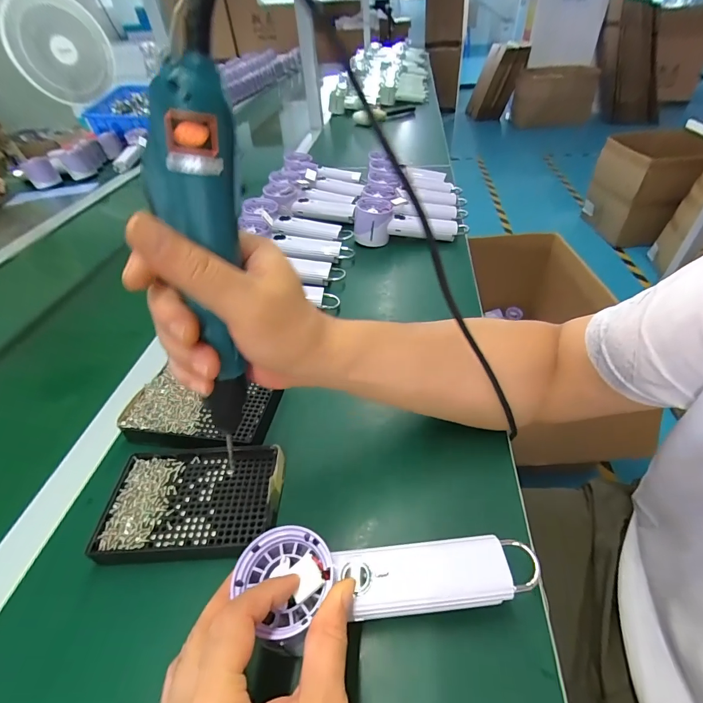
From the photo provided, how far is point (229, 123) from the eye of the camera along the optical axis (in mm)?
186

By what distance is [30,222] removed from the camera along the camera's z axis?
3.319ft

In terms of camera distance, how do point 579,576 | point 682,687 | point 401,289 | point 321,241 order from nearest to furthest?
point 682,687 < point 579,576 < point 401,289 < point 321,241

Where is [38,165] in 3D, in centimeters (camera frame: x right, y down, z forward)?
(-80.4, -47.5, 101.5)

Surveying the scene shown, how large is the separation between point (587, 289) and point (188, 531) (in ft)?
5.242

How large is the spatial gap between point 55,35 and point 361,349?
2030 millimetres

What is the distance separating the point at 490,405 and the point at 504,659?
0.177 m

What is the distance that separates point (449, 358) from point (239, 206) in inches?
7.24

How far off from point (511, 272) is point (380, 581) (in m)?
1.395

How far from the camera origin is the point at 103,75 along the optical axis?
1733 mm

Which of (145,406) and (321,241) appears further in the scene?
(321,241)

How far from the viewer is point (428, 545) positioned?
0.811 feet

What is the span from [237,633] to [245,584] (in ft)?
0.189

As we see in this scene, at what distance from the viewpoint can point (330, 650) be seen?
18.8cm

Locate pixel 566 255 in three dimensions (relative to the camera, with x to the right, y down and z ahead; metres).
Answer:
(0.794, -0.354, 1.348)

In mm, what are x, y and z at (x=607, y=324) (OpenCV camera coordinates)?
(200, -21, 282)

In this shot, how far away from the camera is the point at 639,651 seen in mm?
286

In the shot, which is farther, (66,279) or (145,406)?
(66,279)

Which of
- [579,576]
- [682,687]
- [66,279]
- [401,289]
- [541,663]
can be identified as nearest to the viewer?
[541,663]

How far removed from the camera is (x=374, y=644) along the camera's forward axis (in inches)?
9.47

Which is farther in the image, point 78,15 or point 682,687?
point 78,15

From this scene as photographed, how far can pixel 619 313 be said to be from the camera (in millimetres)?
279

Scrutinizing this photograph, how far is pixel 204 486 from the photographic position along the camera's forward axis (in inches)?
12.82
